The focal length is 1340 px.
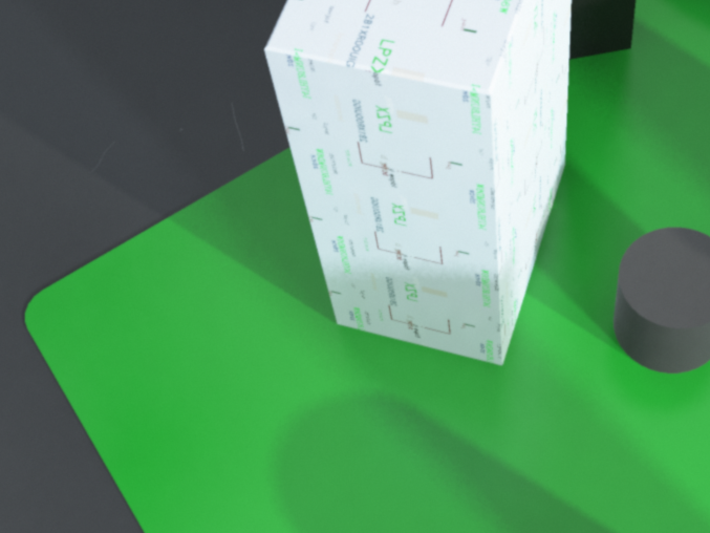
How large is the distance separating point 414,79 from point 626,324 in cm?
15.7

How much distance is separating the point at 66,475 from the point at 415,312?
0.14 m

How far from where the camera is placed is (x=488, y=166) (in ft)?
1.25

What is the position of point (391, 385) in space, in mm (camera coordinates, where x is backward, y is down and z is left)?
(-493, 44, -13)

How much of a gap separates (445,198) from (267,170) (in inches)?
6.22

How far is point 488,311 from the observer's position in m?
0.46

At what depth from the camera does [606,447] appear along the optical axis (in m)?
0.47

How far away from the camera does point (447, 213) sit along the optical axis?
41.1 cm

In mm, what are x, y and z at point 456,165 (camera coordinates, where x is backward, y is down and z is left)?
(-386, -29, -29)

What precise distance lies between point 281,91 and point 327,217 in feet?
0.22

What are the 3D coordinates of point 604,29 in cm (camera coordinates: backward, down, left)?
(-54.4, -9.6, -10.2)

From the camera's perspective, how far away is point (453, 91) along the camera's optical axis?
0.36m

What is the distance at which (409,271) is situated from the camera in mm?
452

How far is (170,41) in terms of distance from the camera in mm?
590

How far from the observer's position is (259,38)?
58.6 centimetres

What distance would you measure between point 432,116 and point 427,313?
12.0 cm

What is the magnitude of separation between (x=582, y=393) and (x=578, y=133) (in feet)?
0.38

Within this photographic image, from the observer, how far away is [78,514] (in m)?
0.48
